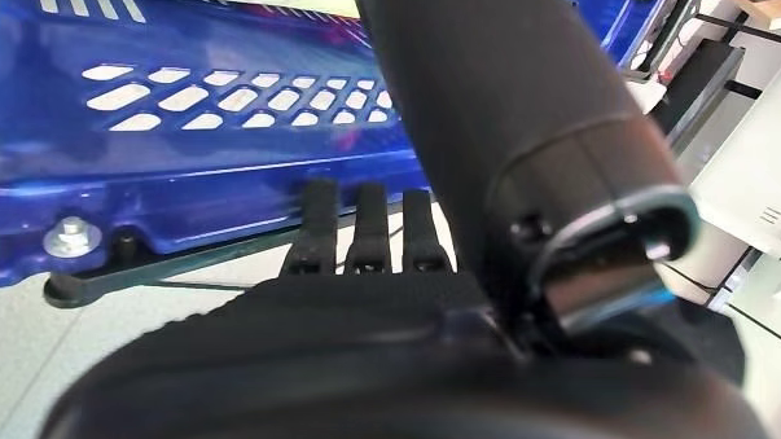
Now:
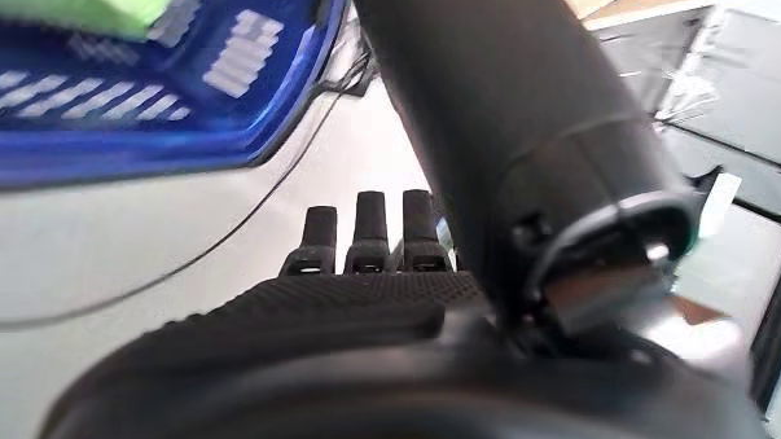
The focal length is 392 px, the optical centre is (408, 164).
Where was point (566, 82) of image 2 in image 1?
on the gripper
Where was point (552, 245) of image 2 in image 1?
on the gripper
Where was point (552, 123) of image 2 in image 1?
on the gripper
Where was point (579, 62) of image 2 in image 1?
on the gripper
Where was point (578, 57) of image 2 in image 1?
on the gripper
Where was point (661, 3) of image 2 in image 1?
out of view
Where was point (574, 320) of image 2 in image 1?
on the gripper
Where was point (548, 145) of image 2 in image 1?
on the gripper
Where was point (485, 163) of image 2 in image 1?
on the gripper
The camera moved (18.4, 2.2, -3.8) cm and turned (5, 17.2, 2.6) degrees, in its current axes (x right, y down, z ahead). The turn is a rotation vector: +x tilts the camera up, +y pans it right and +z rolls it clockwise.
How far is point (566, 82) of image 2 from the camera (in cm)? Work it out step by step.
In image 1: it moves with the camera, so can't triangulate
Estimated depth: about 5.8 cm
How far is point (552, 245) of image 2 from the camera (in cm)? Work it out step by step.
In image 1: it moves with the camera, so can't triangulate
Estimated depth: about 5.3 cm
